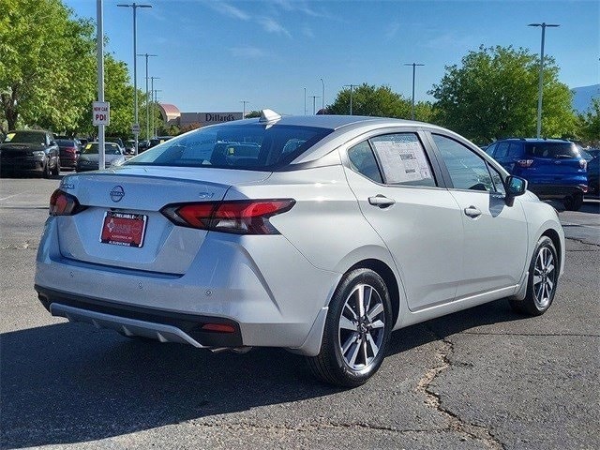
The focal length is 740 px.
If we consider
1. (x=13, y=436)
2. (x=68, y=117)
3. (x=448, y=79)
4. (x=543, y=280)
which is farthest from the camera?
(x=448, y=79)

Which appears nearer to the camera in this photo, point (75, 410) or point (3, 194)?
point (75, 410)

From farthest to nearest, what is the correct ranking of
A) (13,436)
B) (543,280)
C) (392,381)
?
(543,280)
(392,381)
(13,436)

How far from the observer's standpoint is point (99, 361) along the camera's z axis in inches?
193

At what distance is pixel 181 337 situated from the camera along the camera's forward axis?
385cm

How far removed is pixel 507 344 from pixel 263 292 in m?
2.45

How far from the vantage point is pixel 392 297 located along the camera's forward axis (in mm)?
4750

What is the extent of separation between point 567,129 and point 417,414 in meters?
56.9

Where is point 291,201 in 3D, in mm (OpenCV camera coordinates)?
(-48, -129, 4023)

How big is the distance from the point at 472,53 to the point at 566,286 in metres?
50.0

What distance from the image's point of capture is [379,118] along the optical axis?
17.3ft

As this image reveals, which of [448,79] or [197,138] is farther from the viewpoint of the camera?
[448,79]

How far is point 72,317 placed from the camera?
423 centimetres

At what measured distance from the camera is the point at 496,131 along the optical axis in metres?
52.3

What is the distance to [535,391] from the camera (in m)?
4.47

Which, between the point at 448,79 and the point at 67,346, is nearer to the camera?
the point at 67,346

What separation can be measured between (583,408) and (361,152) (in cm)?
200

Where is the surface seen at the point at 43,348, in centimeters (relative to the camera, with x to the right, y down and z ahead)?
(-178, 85, 516)

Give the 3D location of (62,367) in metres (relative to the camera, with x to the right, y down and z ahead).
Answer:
(-1.52, 0.91, 4.76)

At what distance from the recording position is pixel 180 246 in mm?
3863

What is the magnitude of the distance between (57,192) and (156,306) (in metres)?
1.14

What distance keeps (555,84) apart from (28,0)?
36.3m

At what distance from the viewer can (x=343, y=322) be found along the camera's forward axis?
14.2 feet
